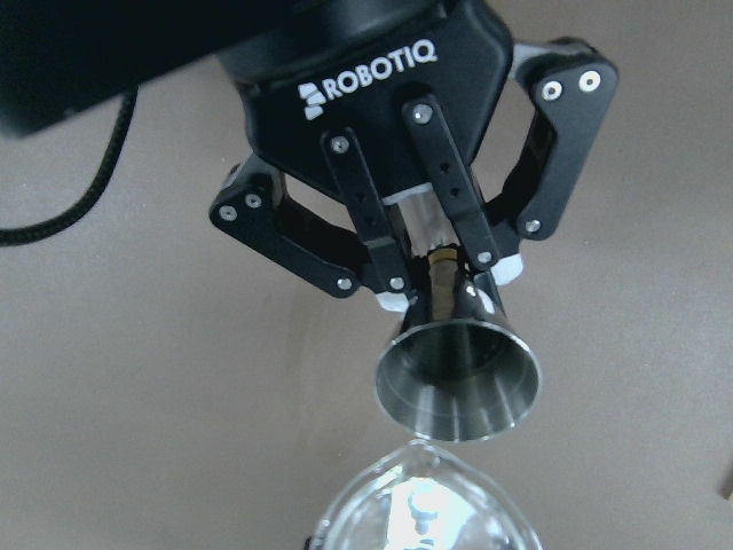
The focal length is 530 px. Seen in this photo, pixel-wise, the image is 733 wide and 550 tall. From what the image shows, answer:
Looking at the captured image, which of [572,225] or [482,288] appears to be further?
[572,225]

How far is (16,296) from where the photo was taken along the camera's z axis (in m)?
0.379

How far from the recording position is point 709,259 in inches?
13.35

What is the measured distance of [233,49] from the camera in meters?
0.127

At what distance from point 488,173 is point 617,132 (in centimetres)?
8.0

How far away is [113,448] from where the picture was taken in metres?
0.415

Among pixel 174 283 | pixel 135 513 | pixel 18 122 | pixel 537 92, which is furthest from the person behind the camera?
pixel 135 513

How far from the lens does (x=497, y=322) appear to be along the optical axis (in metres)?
0.138

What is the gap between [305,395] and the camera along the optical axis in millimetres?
390

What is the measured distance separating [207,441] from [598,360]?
29.4 centimetres

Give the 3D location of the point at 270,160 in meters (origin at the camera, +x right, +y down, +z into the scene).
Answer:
(-0.030, -0.034, 0.162)

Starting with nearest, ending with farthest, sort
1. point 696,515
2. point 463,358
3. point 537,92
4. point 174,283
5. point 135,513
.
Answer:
1. point 537,92
2. point 463,358
3. point 174,283
4. point 696,515
5. point 135,513

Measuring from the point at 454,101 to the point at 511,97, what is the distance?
18.8 centimetres

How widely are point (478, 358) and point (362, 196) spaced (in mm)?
62

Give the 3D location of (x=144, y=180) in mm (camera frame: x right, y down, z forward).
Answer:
(-146, -61, 347)

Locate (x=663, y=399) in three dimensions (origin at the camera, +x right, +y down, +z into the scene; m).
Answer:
(0.208, 0.089, 0.372)

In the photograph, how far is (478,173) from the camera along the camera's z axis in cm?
33.2

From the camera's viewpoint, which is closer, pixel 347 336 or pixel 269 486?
pixel 347 336

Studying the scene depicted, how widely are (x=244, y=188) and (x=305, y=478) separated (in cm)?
30.9

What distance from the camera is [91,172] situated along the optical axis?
0.348m

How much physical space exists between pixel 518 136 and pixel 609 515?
0.296 meters

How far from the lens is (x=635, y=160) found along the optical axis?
0.323 meters
